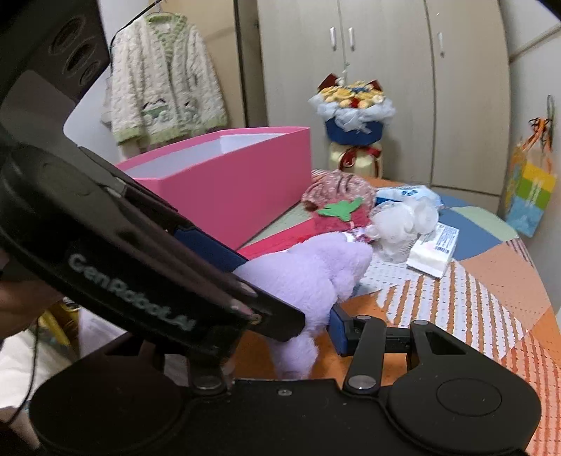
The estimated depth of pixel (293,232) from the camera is 322 mm.
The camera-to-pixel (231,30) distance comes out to 937 mm.
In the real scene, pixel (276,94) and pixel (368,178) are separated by 693 mm, point to point.
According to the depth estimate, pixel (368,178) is 542 mm from the camera.
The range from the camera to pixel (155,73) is 813 mm.
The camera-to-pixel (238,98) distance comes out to 1136 mm.
